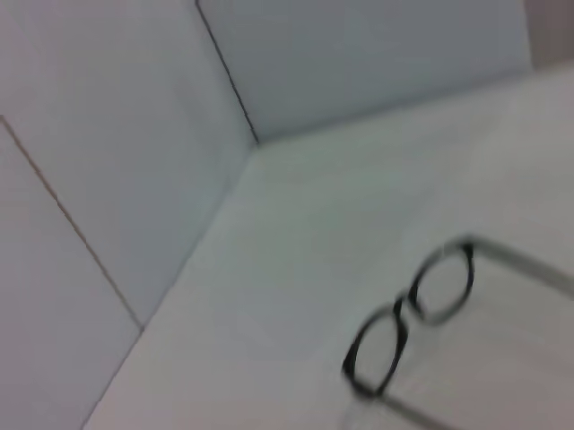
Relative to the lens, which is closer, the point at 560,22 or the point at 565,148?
the point at 565,148

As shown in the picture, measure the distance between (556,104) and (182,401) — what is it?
0.518 m

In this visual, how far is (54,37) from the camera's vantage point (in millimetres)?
481

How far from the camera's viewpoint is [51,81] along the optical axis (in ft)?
1.543

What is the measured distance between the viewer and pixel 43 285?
435 mm

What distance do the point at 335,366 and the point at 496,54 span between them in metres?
0.501

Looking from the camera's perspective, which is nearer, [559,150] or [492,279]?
[492,279]

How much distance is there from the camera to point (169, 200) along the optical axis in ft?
2.016

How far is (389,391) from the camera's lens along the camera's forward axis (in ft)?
1.272

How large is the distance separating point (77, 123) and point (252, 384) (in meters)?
0.276

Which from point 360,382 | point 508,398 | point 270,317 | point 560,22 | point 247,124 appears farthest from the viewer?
point 247,124

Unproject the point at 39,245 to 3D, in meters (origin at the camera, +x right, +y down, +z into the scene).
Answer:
(-0.191, 0.022, 0.435)

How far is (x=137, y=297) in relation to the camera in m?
0.543

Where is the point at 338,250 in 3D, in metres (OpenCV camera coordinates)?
(0.058, 0.033, 0.549)

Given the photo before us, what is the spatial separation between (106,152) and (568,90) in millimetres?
524

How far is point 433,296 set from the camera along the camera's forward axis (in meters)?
0.450

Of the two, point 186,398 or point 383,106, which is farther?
point 383,106

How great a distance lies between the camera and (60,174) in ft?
1.530

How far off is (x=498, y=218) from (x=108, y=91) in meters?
0.390

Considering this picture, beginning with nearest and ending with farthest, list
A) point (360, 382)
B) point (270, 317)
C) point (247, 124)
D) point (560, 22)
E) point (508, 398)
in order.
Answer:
point (508, 398), point (360, 382), point (270, 317), point (560, 22), point (247, 124)

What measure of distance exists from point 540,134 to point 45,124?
19.37 inches

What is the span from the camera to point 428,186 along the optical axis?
1.932ft

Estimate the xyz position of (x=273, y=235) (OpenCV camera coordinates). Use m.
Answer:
(-0.008, 0.020, 0.617)
